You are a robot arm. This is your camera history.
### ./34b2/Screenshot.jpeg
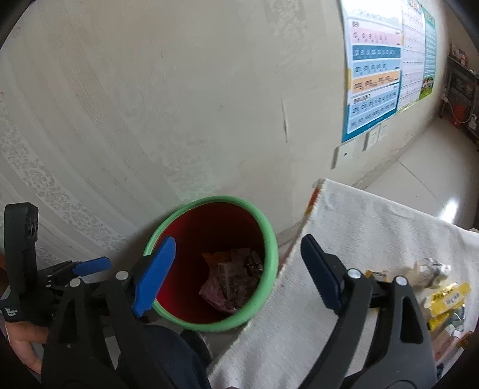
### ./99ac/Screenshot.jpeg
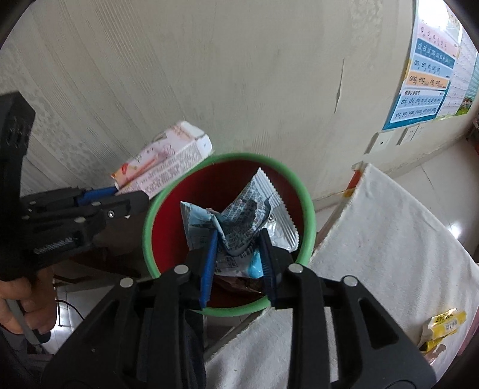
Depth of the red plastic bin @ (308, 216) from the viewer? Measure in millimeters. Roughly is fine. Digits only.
201
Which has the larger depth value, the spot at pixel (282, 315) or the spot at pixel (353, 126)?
spot at pixel (353, 126)
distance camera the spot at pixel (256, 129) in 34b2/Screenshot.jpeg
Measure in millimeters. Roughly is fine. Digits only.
326
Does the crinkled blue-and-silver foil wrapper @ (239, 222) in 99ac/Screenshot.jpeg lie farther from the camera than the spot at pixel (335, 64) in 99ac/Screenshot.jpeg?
No
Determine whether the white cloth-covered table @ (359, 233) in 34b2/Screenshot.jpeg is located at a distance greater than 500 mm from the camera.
No
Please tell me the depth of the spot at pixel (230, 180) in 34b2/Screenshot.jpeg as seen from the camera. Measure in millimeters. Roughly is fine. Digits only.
384
